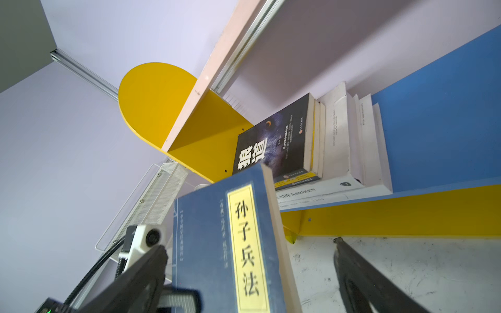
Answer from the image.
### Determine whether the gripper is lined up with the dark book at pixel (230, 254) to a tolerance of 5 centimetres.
No

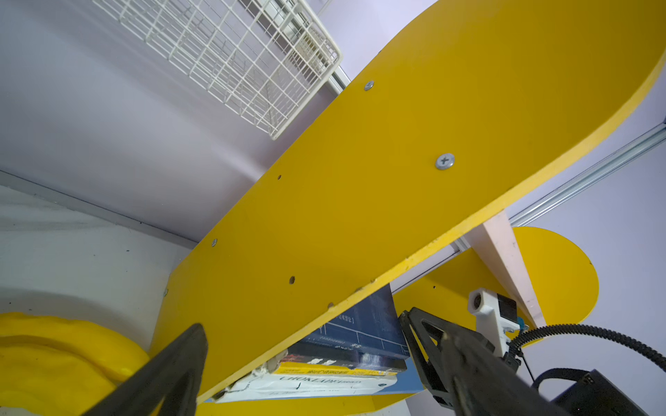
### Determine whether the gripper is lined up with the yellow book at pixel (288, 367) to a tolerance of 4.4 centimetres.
No

